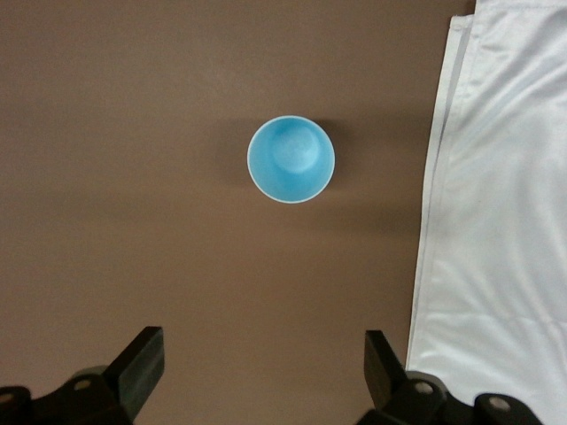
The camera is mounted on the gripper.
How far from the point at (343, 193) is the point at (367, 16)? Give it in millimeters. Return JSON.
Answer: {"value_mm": 179}
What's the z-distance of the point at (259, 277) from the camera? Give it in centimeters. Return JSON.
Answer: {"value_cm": 43.1}
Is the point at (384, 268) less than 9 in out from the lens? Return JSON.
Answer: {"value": false}
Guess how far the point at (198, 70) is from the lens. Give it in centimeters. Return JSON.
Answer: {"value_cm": 36.2}
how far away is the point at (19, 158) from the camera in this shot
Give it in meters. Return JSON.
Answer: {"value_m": 0.407}
